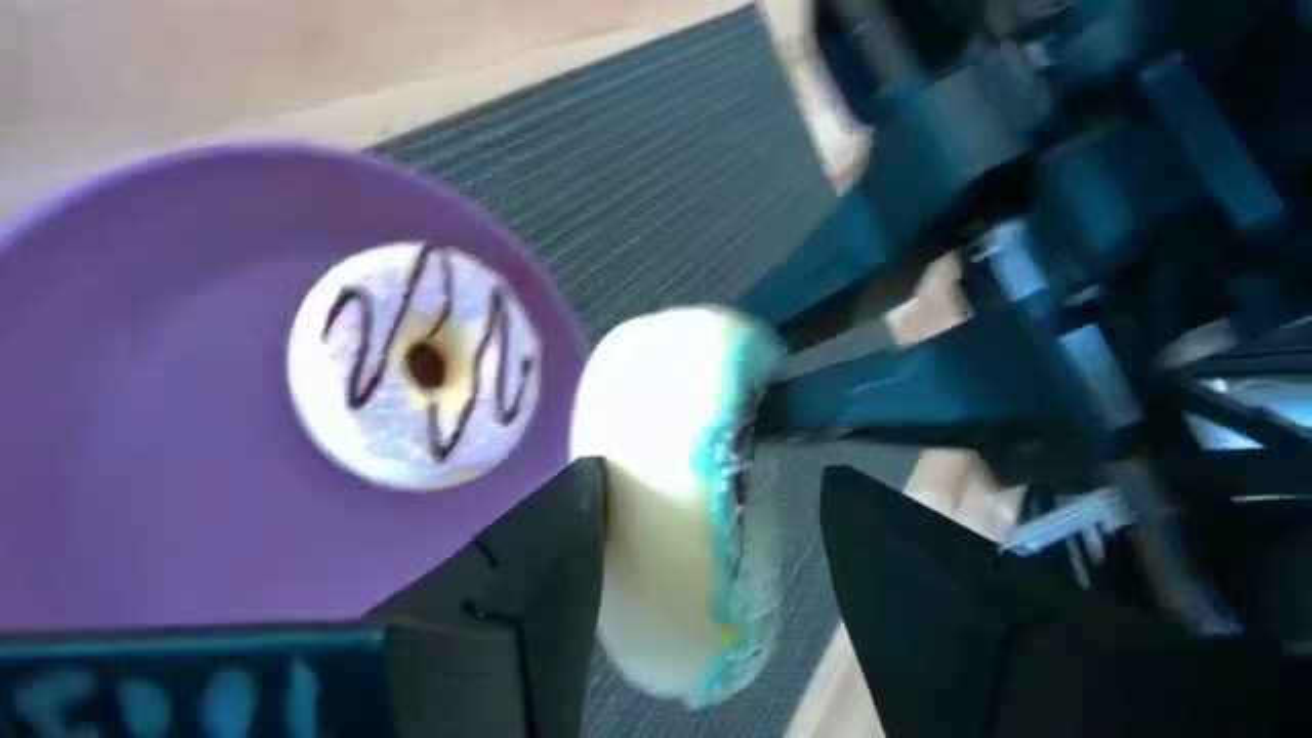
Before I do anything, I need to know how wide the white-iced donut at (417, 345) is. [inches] 3.2 in
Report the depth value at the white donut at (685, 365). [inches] 4.5 in
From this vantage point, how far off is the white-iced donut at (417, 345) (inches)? 8.5 in
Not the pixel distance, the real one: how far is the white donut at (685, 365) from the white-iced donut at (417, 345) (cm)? 13.2 cm
